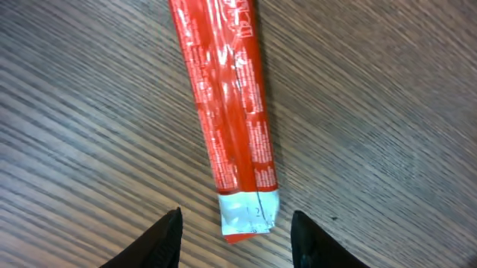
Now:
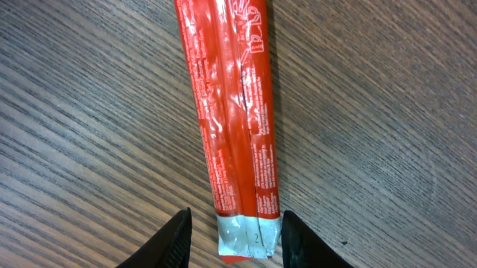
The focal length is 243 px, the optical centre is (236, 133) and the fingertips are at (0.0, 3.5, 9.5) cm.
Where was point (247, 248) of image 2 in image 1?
[249, 223]
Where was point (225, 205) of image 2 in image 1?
[226, 184]
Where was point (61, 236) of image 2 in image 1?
[68, 223]
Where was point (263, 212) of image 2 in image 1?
[262, 186]
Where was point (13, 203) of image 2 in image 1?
[21, 193]
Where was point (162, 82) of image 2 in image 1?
[156, 71]
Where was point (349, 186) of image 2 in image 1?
[335, 163]
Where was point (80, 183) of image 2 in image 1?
[83, 171]
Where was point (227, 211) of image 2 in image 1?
[228, 188]
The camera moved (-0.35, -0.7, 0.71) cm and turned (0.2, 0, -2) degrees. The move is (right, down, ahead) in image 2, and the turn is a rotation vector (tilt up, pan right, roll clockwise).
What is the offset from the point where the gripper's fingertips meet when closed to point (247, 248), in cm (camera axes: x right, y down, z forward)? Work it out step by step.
Match in image 1: (249, 223)
Lens distortion: small
Corrected for the turn = (249, 223) rotated by (-0.2, 0, 2) degrees = (246, 224)
Parallax in y = 224 − 248 = -24 px
Pixels from centre = 224 − 133 = 91 px
Depth = (focal length × move down − pixels from centre × move ahead) ÷ parallax = (243 × (-0.7) − 91 × 0.71) ÷ (-24) = (-170.1 − 64.61) ÷ (-24) = -234.71 ÷ (-24) = 9.8 cm
Right of the camera = (x − centre x) × depth ÷ focal length = (247 − 236) × 9.8 ÷ 243 = 0.4 cm
Down from the camera = (y − centre y) × depth ÷ focal length = (248 − 133) × 9.8 ÷ 243 = 4.6 cm
From the fingertips = (right, down, depth) − fingertips = (0.4, 4.6, 9.8) − (0.0, 3.5, 9.5) = (0.4, 1.1, 0.3) cm
Would the fingertips close on that exact spot? maybe
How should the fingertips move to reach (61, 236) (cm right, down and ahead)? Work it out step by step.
Match in image 1: (68, 223)
Lens distortion: small
Corrected for the turn = (68, 223) rotated by (-0.2, 0, 2) degrees = (65, 218)
Parallax in y = 218 − 236 = -18 px
Pixels from centre = 218 − 133 = 85 px
Depth = (focal length × move down − pixels from centre × move ahead) ÷ parallax = (243 × (-0.7) − 85 × 0.71) ÷ (-18) = (-170.1 − 60.35) ÷ (-18) = -230.45 ÷ (-18) = 12.8 cm
Right of the camera = (x − centre x) × depth ÷ focal length = (61 − 236) × 12.8 ÷ 243 = -9.2 cm
Down from the camera = (y − centre y) × depth ÷ focal length = (236 − 133) × 12.8 ÷ 243 = 5.4 cm
From the fingertips = (right, down, depth) − fingertips = (-9.2, 5.4, 12.8) − (0.0, 3.5, 9.5) = (-9.2, 1.9, 3.3) cm
Would the fingertips close on that exact spot? no
